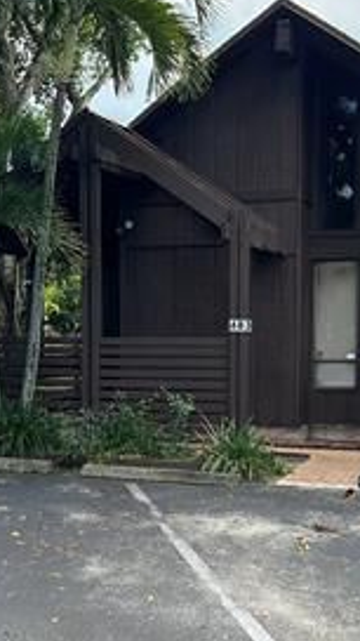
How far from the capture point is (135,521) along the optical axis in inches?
297

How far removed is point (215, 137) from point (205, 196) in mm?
2834

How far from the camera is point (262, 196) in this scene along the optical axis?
13.1 metres

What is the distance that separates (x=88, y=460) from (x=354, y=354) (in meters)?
4.54

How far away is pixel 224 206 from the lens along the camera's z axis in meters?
10.7

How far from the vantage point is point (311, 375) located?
1303cm

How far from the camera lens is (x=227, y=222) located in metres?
10.8

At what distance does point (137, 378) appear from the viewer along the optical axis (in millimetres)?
11128

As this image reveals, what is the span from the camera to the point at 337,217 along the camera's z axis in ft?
43.2

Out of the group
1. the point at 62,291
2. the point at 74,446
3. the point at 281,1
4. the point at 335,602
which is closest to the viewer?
the point at 335,602

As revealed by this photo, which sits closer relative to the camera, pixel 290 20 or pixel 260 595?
pixel 260 595

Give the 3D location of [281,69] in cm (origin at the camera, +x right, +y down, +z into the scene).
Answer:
(141, -345, 1311)

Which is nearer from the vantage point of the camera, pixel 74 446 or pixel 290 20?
pixel 74 446

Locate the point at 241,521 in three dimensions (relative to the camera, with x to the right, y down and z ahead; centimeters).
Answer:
(51, 168, 757)

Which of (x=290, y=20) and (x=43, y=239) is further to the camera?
(x=290, y=20)

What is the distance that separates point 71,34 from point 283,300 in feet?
14.7

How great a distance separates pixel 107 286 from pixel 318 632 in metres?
9.46

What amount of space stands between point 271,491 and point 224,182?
5.67 metres

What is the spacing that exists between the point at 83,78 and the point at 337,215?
18.9 ft

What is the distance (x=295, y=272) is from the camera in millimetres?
12818

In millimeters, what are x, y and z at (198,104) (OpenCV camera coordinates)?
(279, -3049, 13506)

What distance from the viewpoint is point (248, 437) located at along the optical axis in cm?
993

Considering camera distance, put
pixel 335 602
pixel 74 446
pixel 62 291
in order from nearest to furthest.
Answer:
pixel 335 602, pixel 74 446, pixel 62 291
